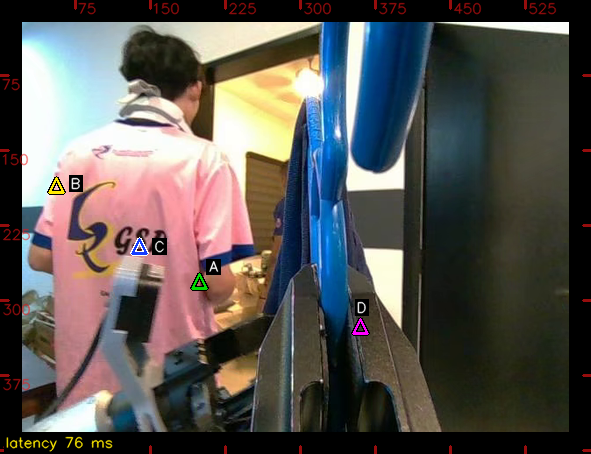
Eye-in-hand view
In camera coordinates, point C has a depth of 81.0 cm.
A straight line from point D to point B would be 100.6 cm long.
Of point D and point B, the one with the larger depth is point B.
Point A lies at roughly 83.3 cm from the camera.
